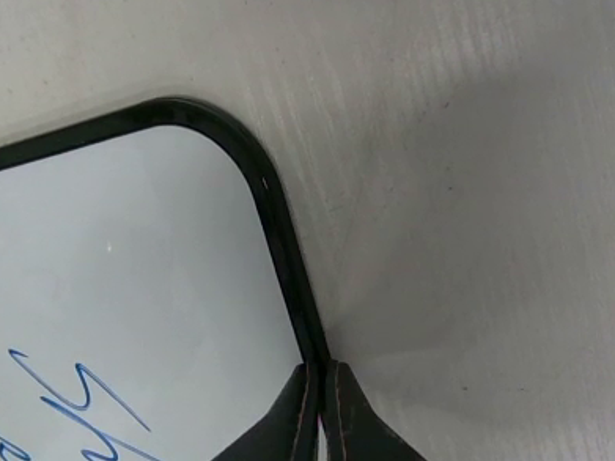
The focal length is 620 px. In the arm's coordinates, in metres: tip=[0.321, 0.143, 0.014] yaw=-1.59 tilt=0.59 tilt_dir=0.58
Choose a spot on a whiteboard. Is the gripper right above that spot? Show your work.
Whiteboard: at (65, 317)
Where the gripper would land: (329, 371)
Error right in the picture ≈ -0.082 m
Error up in the picture ≈ 0.002 m
Picture right, in the arm's axes = (cos(yaw), sin(yaw)) = (cos(-1.59), sin(-1.59)) = (-0.019, -1.000)
Picture up, in the arm's axes = (-sin(yaw), cos(yaw)) = (1.000, -0.019)
Move = error right × picture right + error up × picture up = -0.082 × (-0.019, -1.000) + 0.002 × (1.000, -0.019) = (0.004, 0.082) m
New position = tip + move = (0.321, 0.143) + (0.004, 0.082) = (0.325, 0.225) m
Length of the move = √(0.004² + 0.082²) = 0.082 m
Lined up (within 0.02 m)? 0.082 ≥ 0.02, so no
